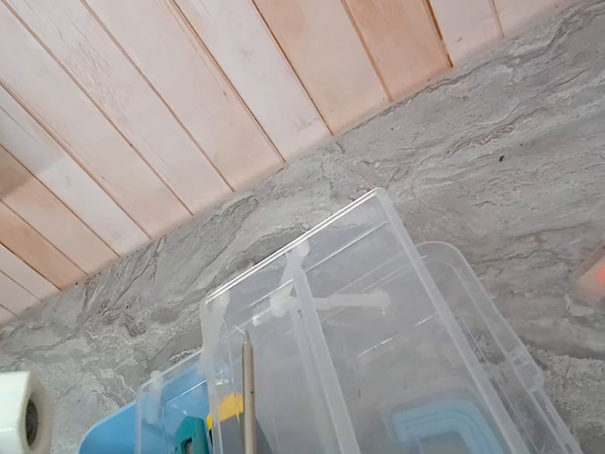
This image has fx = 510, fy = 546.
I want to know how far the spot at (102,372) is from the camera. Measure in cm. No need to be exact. Looks like 54 cm.
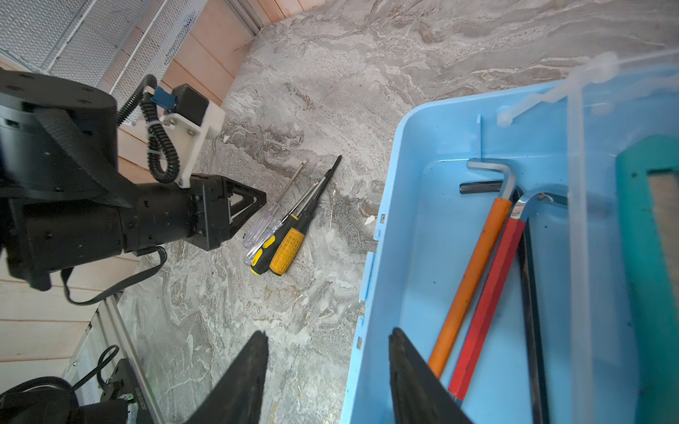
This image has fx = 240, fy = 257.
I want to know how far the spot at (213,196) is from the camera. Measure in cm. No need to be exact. Looks like 23 cm.
